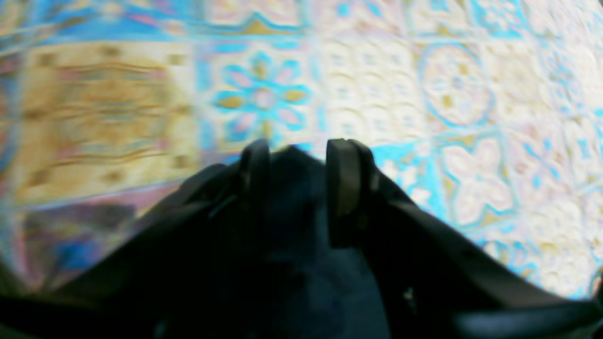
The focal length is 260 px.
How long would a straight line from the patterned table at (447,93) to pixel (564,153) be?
about 0.161 m
